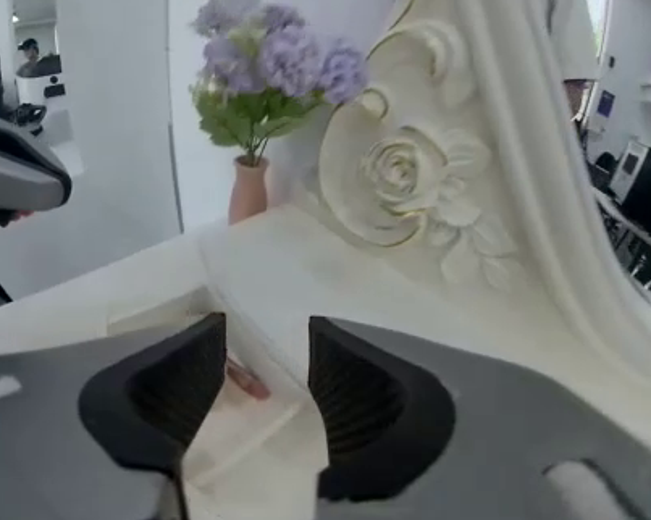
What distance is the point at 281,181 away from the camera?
29.5 centimetres

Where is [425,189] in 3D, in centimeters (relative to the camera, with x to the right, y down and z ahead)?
(7.5, -4.8, 17.5)

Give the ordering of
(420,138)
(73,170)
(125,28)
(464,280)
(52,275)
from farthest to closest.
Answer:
(52,275), (73,170), (125,28), (464,280), (420,138)

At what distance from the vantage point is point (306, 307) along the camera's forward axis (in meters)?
0.200

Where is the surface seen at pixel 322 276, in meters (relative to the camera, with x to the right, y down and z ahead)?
(-0.003, 0.015, 0.224)

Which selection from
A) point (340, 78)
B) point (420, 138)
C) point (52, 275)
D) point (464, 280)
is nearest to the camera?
point (340, 78)

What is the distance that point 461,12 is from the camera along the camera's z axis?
0.323 feet

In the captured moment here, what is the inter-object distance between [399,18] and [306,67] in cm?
9.2

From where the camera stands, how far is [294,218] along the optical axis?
269 mm

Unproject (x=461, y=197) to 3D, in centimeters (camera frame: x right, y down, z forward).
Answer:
(10.3, -4.2, 17.5)

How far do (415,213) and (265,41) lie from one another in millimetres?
161

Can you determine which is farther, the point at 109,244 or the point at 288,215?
the point at 109,244

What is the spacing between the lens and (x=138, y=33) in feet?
0.894

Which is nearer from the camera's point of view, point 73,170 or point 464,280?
point 464,280

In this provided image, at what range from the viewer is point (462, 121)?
14.4 centimetres

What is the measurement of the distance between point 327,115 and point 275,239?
5.21 inches

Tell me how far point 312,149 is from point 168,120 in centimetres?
50.8

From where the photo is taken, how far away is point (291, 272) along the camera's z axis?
221 millimetres

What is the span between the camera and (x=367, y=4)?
14.2 centimetres

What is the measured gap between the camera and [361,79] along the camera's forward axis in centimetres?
12.8

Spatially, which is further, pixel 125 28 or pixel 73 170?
pixel 73 170

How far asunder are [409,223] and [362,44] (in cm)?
16.0

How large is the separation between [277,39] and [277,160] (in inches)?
7.42
